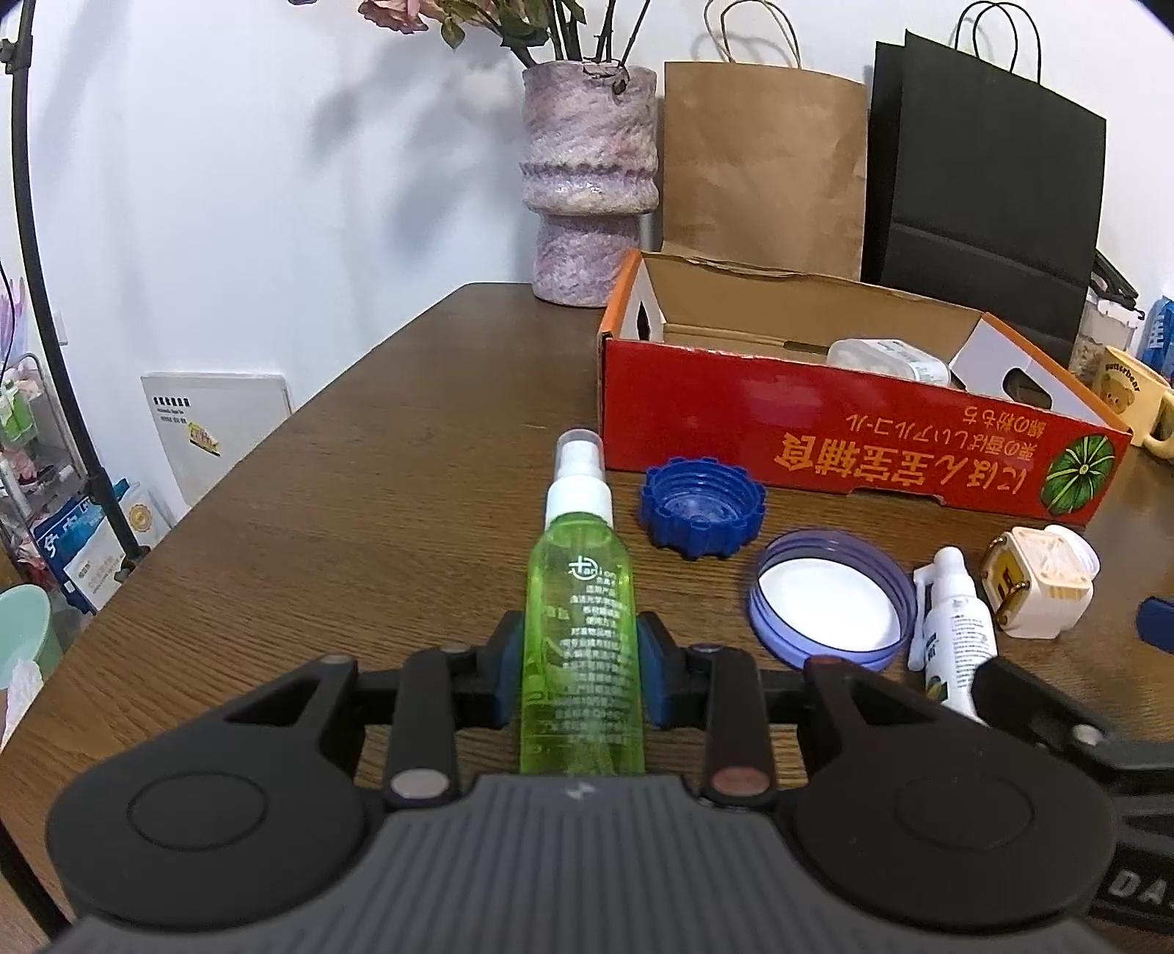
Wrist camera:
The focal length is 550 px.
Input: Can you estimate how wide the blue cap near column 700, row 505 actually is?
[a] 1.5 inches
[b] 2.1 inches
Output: b
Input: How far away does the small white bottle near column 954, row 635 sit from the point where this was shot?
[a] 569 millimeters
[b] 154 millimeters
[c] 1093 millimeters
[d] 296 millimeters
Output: b
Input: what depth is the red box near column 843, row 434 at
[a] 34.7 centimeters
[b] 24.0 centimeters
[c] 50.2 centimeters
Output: b
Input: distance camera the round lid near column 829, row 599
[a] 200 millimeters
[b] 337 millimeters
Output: a
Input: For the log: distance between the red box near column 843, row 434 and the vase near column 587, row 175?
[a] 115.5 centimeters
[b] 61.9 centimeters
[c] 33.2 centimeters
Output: c
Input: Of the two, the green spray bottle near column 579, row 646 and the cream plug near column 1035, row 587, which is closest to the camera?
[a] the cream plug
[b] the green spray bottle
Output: b
